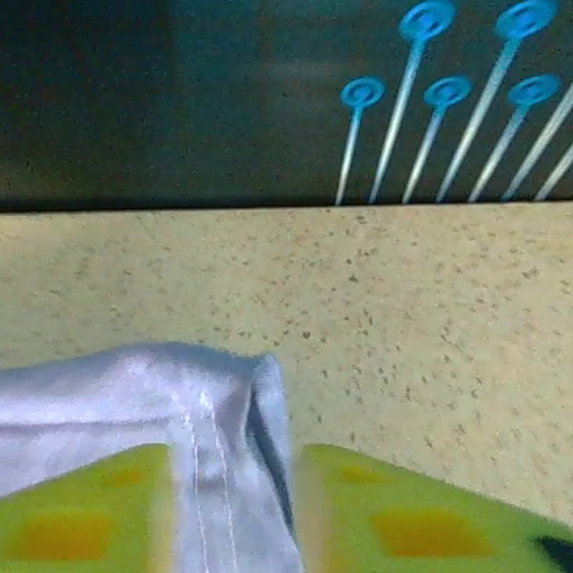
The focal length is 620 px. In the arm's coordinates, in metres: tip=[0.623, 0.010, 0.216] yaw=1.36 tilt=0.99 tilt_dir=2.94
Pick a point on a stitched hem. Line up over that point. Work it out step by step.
Stitched hem: at (226, 493)
Spot straight below the gripper: (245, 555)
Gap right in the image ~ -0.007 m
Gap up in the image ~ 0.024 m
Image right, in the arm's axes = (cos(yaw), sin(yaw)) = (cos(1.36), sin(1.36)) = (0.209, 0.978)
Image up, in the arm's axes = (-sin(yaw), cos(yaw)) = (-0.978, 0.209)
Move = gap right * image right + gap up * image up = -0.007 * (0.209, 0.978) + 0.024 * (-0.978, 0.209) = (-0.025, -0.002) m
Target = tip + move = (0.623, 0.010) + (-0.025, -0.002) = (0.598, 0.008) m
Length of the move = sqrt((-0.025)**2 + (-0.002)**2) = 0.025 m
Lined up before moving (within 0.02 m)? 0.025 >= 0.02, so no
